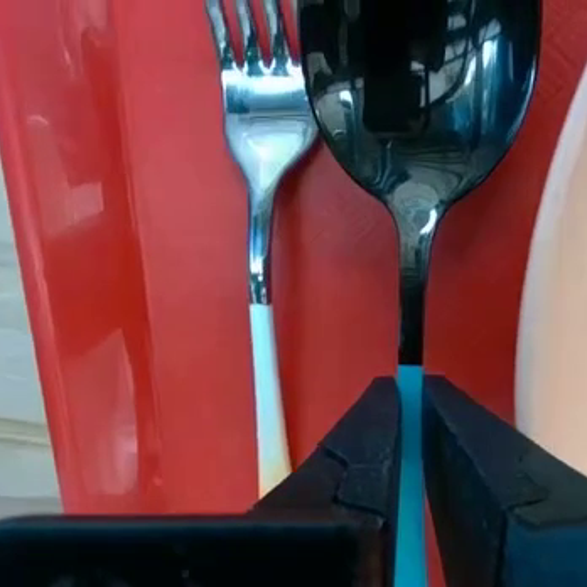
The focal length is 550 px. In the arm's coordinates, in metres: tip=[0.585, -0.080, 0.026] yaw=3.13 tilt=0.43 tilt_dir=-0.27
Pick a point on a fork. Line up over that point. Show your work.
Fork: at (270, 127)
Spot straight below the gripper: (442, 364)
Offset right in the picture: about -0.040 m
Offset up in the picture: about 0.053 m
Picture right, in the arm's axes = (cos(yaw), sin(yaw)) = (cos(3.13), sin(3.13)) = (-1.000, 0.012)
Picture up, in the arm's axes = (-sin(yaw), cos(yaw)) = (-0.012, -1.000)
Move = offset right * picture right + offset up * picture up = -0.040 * (-1.000, 0.012) + 0.053 * (-0.012, -1.000) = (0.039, -0.053) m
Target = tip + move = (0.585, -0.080) + (0.039, -0.053) = (0.624, -0.133) m
Length of the move = sqrt(0.039^2 + (-0.053)^2) = 0.066 m
Lined up before the move (within 0.02 m)? 0.066 >= 0.02, so no
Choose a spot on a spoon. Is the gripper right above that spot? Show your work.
Spoon: at (420, 66)
Spot straight below the gripper: (442, 364)
Offset right in the picture: about 0.000 m
Offset up in the picture: about 0.061 m
Picture right, in the arm's axes = (cos(yaw), sin(yaw)) = (cos(3.13), sin(3.13)) = (-1.000, 0.012)
Picture up, in the arm's axes = (-sin(yaw), cos(yaw)) = (-0.012, -1.000)
Move = offset right * picture right + offset up * picture up = 0.000 * (-1.000, 0.012) + 0.061 * (-0.012, -1.000) = (-0.001, -0.061) m
Target = tip + move = (0.585, -0.080) + (-0.001, -0.061) = (0.584, -0.141) m
Length of the move = sqrt((-0.001)^2 + (-0.061)^2) = 0.061 m
Lined up (within 0.02 m)? 0.061 >= 0.02, so no
